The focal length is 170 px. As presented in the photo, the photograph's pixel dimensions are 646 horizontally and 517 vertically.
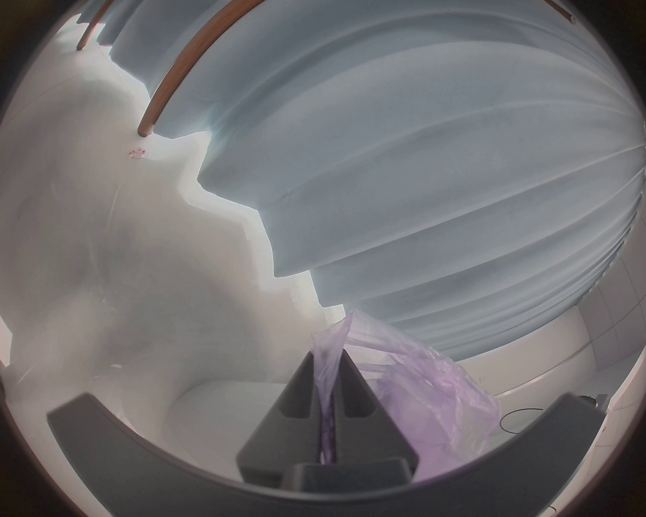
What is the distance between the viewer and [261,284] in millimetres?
360

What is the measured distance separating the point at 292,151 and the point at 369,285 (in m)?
0.308

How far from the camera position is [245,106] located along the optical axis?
0.229 m

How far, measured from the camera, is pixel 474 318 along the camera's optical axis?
593 mm

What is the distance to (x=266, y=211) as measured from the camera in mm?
327

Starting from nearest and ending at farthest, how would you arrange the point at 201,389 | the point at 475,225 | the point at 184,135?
the point at 201,389 → the point at 184,135 → the point at 475,225

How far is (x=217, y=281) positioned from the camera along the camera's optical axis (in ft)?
0.861

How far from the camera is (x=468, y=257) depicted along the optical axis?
0.305 metres

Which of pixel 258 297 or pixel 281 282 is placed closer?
pixel 258 297

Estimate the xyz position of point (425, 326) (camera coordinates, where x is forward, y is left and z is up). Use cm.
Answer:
(59.4, -39.9, -26.3)

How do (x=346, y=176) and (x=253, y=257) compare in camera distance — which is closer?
(x=346, y=176)

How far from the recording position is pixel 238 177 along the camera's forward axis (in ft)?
0.837

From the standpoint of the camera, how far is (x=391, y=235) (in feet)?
0.831

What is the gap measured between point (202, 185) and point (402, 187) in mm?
317

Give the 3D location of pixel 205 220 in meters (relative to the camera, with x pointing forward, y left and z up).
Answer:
(0.268, 0.208, 0.068)

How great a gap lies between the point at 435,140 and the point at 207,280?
0.408 metres

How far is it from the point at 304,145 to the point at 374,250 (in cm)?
25.3

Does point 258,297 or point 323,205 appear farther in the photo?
point 258,297

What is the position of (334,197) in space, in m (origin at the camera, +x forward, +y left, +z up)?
(0.262, -0.018, 0.096)

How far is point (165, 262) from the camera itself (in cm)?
18.8

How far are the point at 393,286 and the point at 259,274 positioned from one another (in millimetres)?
294

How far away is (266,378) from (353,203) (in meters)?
0.346

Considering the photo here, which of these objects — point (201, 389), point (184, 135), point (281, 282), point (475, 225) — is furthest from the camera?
point (281, 282)
